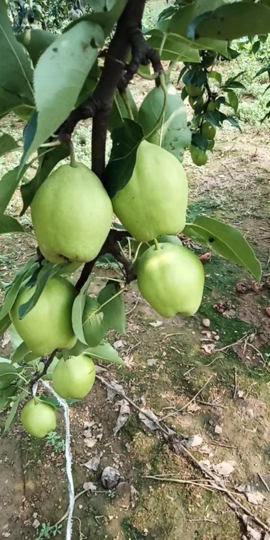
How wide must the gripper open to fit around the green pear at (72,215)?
8.7 cm
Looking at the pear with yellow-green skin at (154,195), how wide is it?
6.3 cm
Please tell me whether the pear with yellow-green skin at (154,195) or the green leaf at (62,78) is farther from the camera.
The pear with yellow-green skin
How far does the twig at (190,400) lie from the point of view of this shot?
168.0 cm
